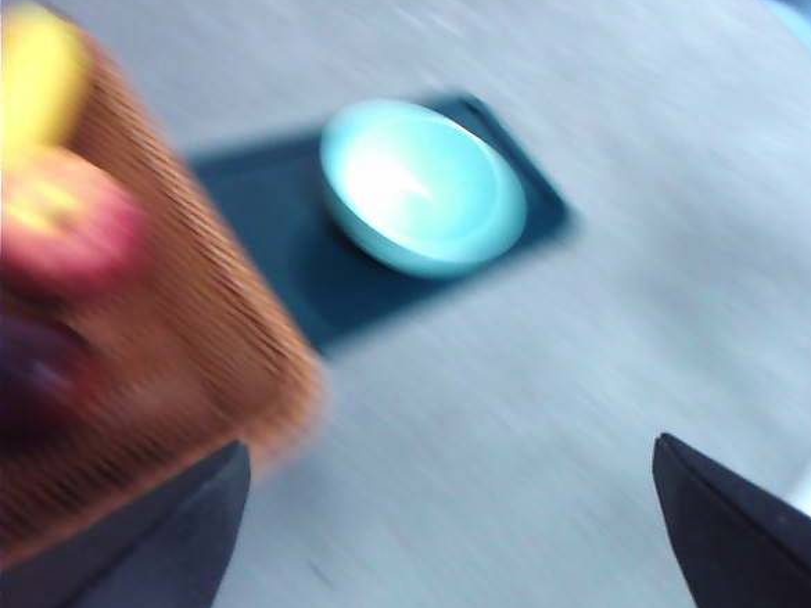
Where should a highlight box go to cover the plum at <28, 373>, right or left?
left

To reach the basket at <182, 360> from the image centre, should the gripper move towards or away from the image's right edge?
away from

